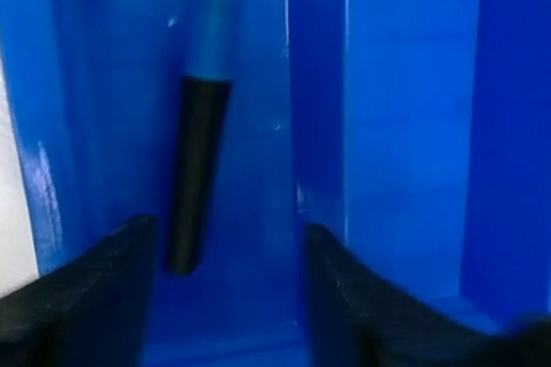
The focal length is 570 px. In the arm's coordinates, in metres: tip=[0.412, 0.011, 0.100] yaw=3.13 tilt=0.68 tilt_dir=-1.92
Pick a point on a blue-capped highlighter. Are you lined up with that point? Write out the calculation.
Blue-capped highlighter: at (195, 156)
Where the gripper would land, going straight down: (187, 173)
Offset right in the picture ≈ 0.003 m
Offset up in the picture ≈ 0.006 m
Picture right, in the arm's axes = (cos(yaw), sin(yaw)) = (cos(3.13), sin(3.13)) = (-1.000, 0.012)
Picture up, in the arm's axes = (-sin(yaw), cos(yaw)) = (-0.012, -1.000)
Move = offset right × picture right + offset up × picture up = 0.003 × (-1.000, 0.012) + 0.006 × (-0.012, -1.000) = (-0.003, -0.006) m
Target = tip + move = (0.412, 0.011) + (-0.003, -0.006) = (0.409, 0.005) m
Length of the move = √((-0.003)² + (-0.006)²) = 0.007 m
Lined up (within 0.02 m)? 0.007 < 0.02, so yes
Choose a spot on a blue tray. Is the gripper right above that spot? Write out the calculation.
Blue tray: at (16, 32)
Where the gripper would land, going straight down: (187, 173)
Offset right in the picture ≈ -0.048 m
Offset up in the picture ≈ 0.050 m
Picture right, in the arm's axes = (cos(yaw), sin(yaw)) = (cos(3.13), sin(3.13)) = (-1.000, 0.012)
Picture up, in the arm's axes = (-sin(yaw), cos(yaw)) = (-0.012, -1.000)
Move = offset right × picture right + offset up × picture up = -0.048 × (-1.000, 0.012) + 0.050 × (-0.012, -1.000) = (0.047, -0.051) m
Target = tip + move = (0.412, 0.011) + (0.047, -0.051) = (0.459, -0.040) m
Length of the move = √(0.047² + (-0.051)²) = 0.069 m
Lined up (within 0.02 m)? 0.069 ≥ 0.02, so no
